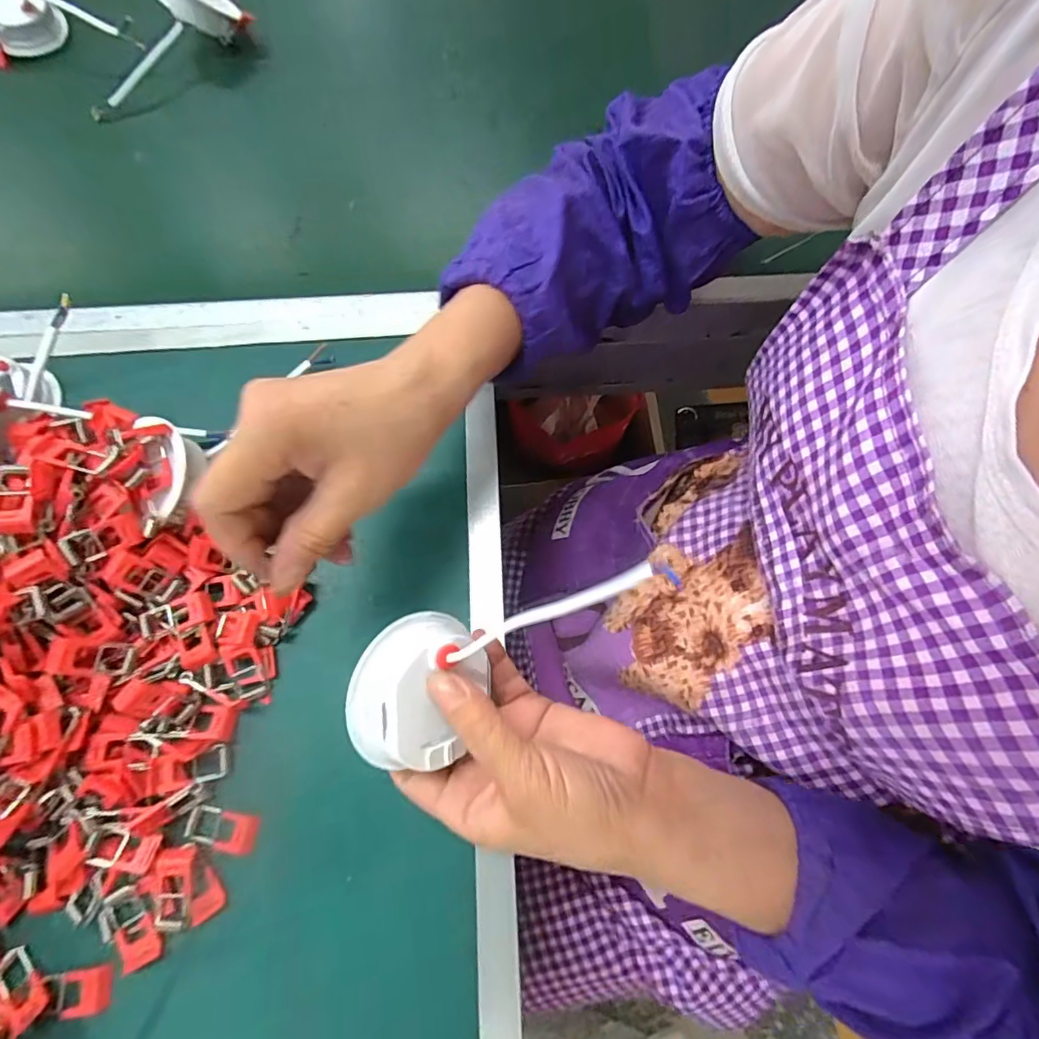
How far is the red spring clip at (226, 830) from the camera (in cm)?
27.5
